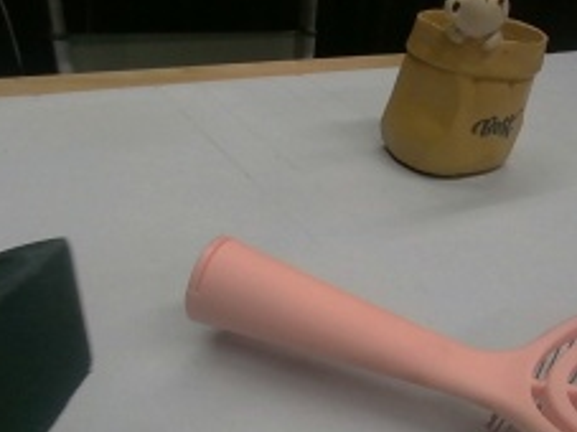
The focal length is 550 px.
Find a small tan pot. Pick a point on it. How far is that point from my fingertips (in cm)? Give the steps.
Where the fingertips would meet: pixel (348, 272), depth ≈ 10.8 cm
Small tan pot: pixel (463, 85), depth ≈ 29.4 cm
Ahead = object depth − fingertip depth = 29.4 − 10.8 = 18.6 cm
Right of the fingertips ≈ 7.0 cm
Down from the fingertips ≈ -10.8 cm
Total distance = √(ahead² + right² + down²) = √(18.6² + 7.0² + (-10.8)²) = 22.6 cm
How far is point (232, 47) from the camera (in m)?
1.780
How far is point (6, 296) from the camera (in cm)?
6.7
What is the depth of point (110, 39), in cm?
158.8
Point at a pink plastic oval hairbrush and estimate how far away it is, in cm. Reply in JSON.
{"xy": [557, 395], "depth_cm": 15.7}
